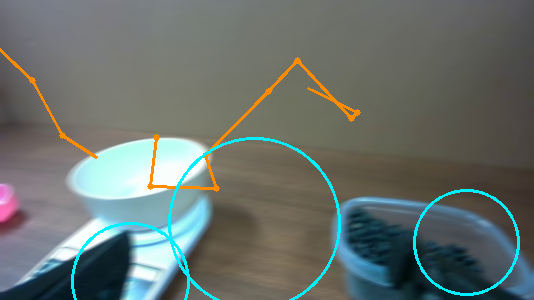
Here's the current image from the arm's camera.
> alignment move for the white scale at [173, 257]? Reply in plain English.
105 millimeters left and 169 millimeters down in the gripper frame.
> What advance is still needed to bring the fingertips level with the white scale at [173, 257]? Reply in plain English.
Something like 157 millimeters.
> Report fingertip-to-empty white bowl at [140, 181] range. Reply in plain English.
361 millimeters away.
